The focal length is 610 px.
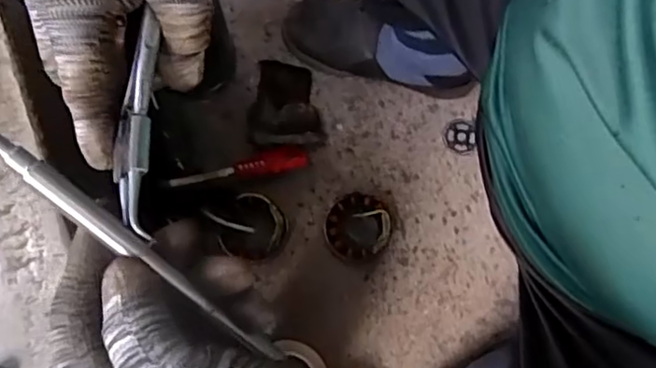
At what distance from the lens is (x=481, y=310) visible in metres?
0.78

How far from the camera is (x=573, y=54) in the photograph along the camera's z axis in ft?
1.07

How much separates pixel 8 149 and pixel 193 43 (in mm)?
94

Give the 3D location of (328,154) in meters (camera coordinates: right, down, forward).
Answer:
(0.001, -0.040, 0.827)

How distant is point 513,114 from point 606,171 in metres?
0.09

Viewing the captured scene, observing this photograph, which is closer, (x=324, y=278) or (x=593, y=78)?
(x=593, y=78)

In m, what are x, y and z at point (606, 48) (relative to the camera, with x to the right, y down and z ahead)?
(0.142, -0.069, 0.312)

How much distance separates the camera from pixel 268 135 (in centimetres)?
79.9

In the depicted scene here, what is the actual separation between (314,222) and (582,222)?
495 millimetres

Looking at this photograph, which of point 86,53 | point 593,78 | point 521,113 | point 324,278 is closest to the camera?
point 86,53

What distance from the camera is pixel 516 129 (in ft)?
1.29

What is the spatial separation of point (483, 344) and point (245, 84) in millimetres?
470

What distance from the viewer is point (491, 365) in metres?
0.68

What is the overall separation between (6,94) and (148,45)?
0.527 feet

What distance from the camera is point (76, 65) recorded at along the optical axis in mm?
263

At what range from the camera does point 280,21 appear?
86.5 centimetres

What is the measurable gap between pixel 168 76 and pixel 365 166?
542mm

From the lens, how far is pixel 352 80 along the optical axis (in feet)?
2.80

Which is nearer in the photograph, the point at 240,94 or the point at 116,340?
the point at 116,340

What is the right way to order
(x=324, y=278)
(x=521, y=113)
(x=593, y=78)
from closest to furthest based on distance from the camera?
(x=593, y=78) → (x=521, y=113) → (x=324, y=278)

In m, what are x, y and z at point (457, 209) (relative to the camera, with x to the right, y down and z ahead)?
(0.171, 0.034, 0.805)

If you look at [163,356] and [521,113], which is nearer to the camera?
[163,356]

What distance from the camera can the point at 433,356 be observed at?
0.77 m
